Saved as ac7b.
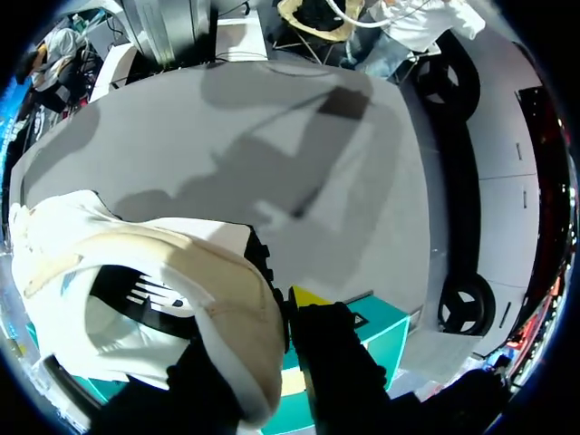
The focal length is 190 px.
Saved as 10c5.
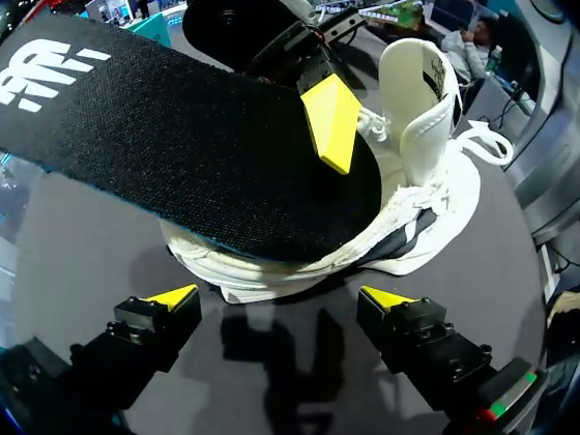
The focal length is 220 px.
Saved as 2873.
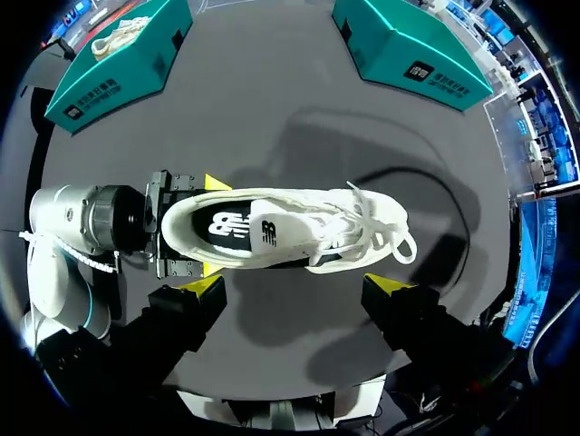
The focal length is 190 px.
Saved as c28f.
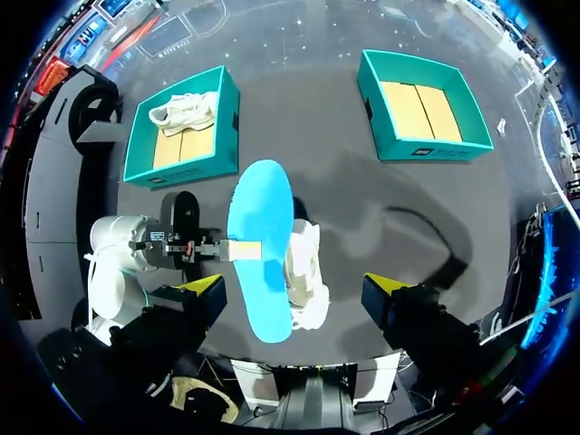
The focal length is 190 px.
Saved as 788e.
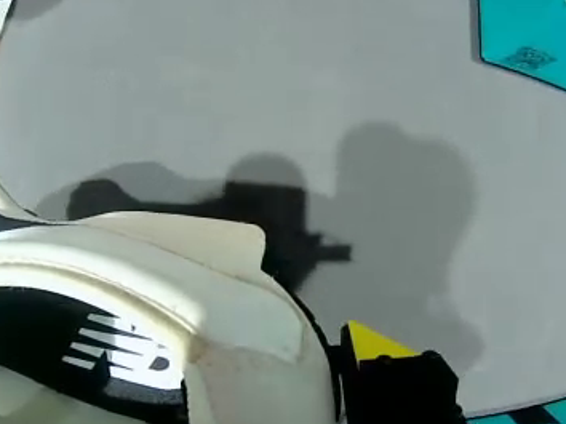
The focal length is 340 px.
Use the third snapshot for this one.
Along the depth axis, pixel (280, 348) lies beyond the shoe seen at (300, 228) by 6.8 centimetres.
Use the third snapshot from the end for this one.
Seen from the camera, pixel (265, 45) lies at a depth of 29.0 centimetres.
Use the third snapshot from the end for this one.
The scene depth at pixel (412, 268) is 28.1 centimetres.
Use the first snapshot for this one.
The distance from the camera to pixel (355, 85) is 41.6 centimetres.
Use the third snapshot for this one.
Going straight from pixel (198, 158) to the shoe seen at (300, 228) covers 19.5 centimetres.
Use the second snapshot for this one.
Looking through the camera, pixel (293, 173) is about 8.2 centimetres away.
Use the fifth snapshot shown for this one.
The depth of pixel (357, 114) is 28.7 centimetres.
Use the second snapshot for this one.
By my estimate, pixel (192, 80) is 5.8 centimetres from the camera.
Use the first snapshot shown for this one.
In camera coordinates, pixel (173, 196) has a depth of 31.5 centimetres.
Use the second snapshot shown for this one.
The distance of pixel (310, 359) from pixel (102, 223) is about 28.1 centimetres.
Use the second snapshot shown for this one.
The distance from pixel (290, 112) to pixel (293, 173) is 2.7 centimetres.
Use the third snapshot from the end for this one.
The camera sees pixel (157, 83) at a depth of 23.7 centimetres.
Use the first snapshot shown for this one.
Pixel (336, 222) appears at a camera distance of 39.9 centimetres.
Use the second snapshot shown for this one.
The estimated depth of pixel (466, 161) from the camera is 16.0 centimetres.
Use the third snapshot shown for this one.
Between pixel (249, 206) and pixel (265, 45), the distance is 34.5 centimetres.
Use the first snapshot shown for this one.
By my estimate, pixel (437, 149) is 161.6 centimetres from the camera.
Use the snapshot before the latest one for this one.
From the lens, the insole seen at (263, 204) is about 24.7 centimetres away.
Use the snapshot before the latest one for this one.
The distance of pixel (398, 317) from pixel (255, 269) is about 19.2 centimetres.
